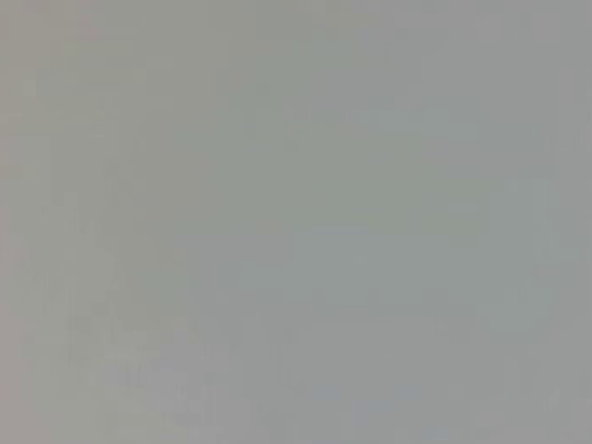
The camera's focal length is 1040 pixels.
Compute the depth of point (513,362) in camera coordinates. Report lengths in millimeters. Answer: 417 mm.
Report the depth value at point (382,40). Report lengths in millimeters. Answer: 423 mm.
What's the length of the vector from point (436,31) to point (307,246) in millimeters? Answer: 102 mm.
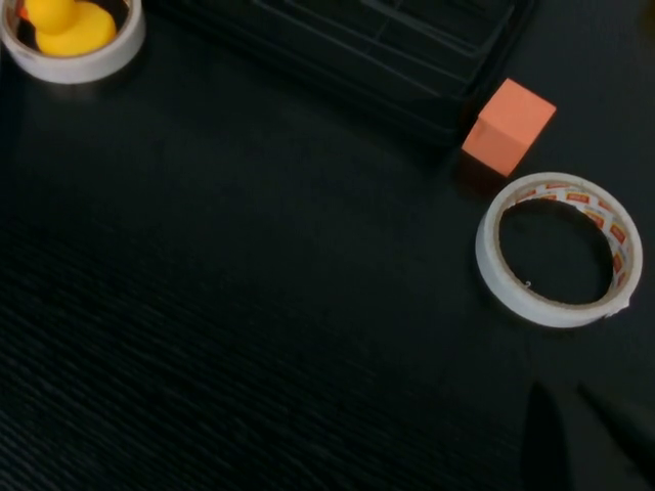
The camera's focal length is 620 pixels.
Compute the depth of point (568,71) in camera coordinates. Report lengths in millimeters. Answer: 448 mm.
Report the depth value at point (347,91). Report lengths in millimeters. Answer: 415 mm.
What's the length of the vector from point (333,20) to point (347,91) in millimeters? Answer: 45 mm.
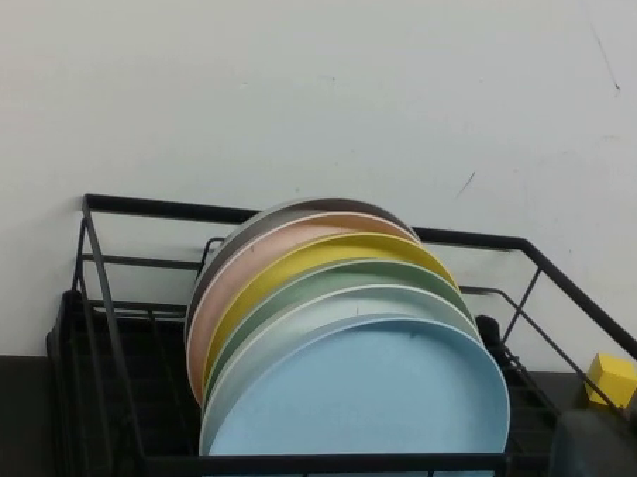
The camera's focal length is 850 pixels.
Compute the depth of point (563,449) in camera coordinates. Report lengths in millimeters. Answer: 108 mm.
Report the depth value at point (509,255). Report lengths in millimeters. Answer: 823 mm.
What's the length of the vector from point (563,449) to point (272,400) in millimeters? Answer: 393 mm.
